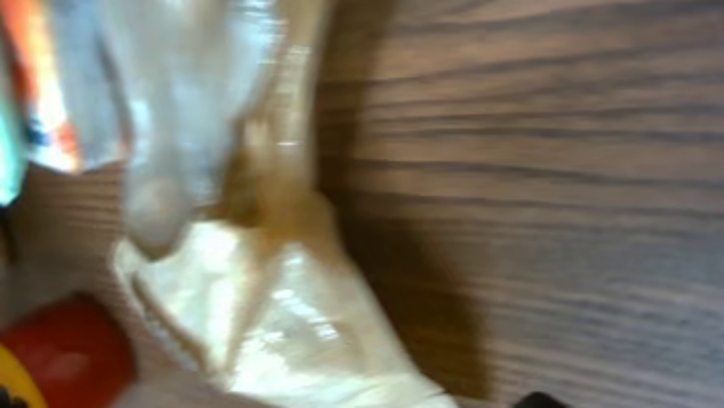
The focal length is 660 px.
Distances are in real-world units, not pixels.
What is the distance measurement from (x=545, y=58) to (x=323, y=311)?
0.076m

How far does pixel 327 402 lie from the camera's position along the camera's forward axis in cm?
17.0

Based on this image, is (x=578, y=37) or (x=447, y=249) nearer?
(x=578, y=37)

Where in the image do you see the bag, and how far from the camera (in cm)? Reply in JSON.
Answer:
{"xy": [198, 3], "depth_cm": 14.7}

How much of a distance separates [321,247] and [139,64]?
7.0cm

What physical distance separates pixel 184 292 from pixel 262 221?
0.112ft

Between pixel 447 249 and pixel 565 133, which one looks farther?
pixel 447 249

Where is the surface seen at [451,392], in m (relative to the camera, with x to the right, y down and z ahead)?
(0.026, 0.056, 0.202)

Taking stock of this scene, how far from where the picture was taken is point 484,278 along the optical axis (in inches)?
7.10

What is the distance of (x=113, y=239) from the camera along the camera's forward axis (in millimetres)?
279

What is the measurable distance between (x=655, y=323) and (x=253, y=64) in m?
0.109

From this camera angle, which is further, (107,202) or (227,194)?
(107,202)

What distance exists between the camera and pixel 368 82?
17.6cm

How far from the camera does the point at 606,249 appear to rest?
0.158 metres

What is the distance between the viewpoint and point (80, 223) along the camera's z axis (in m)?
0.289

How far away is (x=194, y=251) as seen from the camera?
16.6 centimetres

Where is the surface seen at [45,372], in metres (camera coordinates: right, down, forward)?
(-0.137, 0.073, 0.274)

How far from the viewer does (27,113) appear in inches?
8.67
